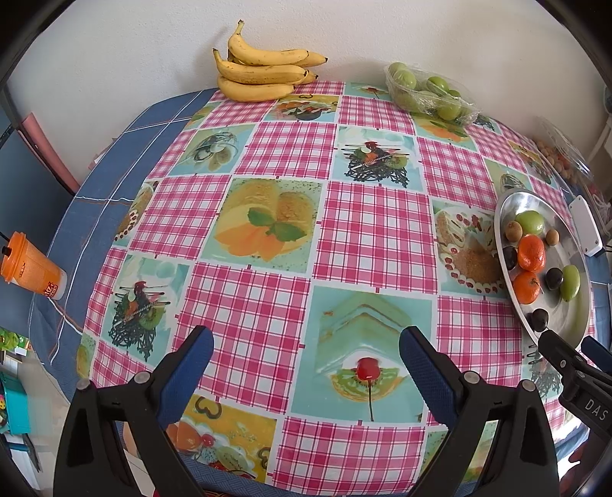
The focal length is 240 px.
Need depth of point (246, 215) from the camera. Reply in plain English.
The distance between the lens and point (246, 215) is 253 mm.
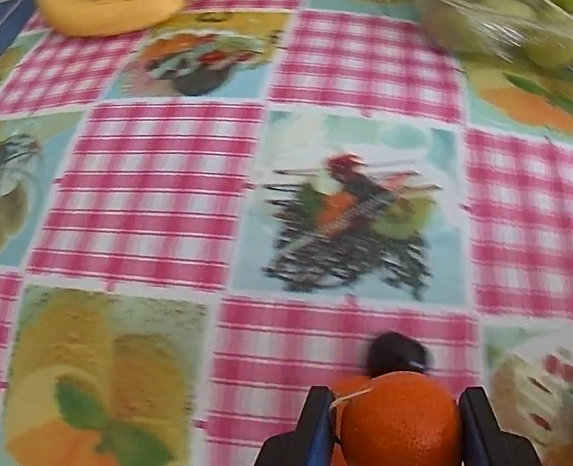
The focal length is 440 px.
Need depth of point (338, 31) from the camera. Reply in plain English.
The distance between the lens and point (338, 31) is 315 mm.
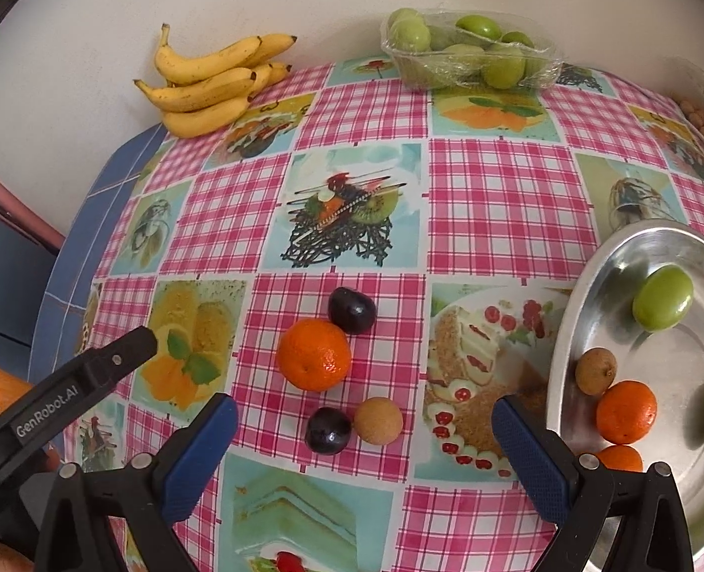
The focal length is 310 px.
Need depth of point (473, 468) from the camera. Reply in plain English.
The distance between the lens and point (473, 468) is 134 mm.
